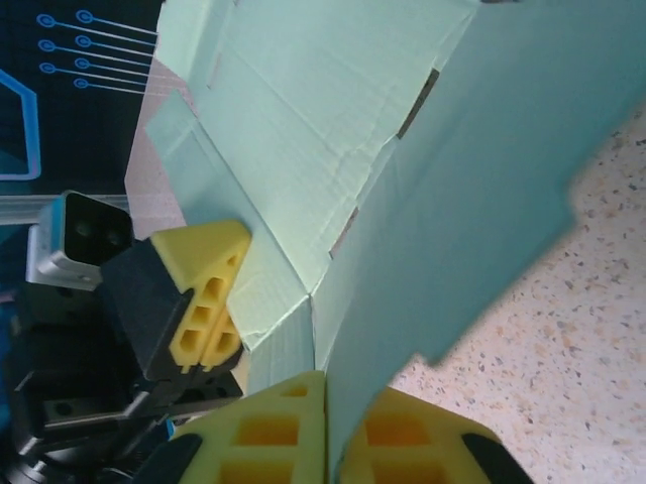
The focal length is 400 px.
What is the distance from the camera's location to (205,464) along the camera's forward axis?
56mm

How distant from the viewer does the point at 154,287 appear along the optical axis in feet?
0.515

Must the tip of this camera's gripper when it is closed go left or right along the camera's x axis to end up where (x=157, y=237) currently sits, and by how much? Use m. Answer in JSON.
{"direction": "left", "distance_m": 0.070}

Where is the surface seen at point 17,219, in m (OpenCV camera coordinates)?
(-0.581, -0.051, 0.740)

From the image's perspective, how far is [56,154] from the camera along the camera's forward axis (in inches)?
26.59

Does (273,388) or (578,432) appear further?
(578,432)

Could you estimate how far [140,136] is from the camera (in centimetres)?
65.1

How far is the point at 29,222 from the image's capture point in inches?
29.59

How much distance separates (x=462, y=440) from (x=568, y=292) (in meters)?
0.111

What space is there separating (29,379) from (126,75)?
1.810 ft

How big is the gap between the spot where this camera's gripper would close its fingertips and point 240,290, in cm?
8.1

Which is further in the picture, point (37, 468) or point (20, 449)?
point (37, 468)

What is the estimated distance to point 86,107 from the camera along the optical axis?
0.603 m

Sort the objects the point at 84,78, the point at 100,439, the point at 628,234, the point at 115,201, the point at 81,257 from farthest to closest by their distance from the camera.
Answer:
the point at 115,201
the point at 84,78
the point at 81,257
the point at 100,439
the point at 628,234

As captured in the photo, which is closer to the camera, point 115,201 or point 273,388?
point 273,388

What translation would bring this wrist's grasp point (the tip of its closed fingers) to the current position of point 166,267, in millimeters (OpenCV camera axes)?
(-64, -26, 63)

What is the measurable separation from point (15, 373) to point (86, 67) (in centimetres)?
53.6

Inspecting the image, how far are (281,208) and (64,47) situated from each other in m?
0.530

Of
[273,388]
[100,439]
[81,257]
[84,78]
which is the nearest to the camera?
[273,388]

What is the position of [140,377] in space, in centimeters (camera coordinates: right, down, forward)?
(-7.5, 5.4, 16.1)

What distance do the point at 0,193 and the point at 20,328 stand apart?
2.448ft

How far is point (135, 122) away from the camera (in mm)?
662

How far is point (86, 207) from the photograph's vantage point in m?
0.214

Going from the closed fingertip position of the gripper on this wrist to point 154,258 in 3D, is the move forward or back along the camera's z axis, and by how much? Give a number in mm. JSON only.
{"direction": "forward", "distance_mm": 68}

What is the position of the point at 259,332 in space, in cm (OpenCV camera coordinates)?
(-2.5, 3.4, 15.5)

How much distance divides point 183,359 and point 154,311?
0.92 inches

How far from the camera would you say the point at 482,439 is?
6.1 centimetres
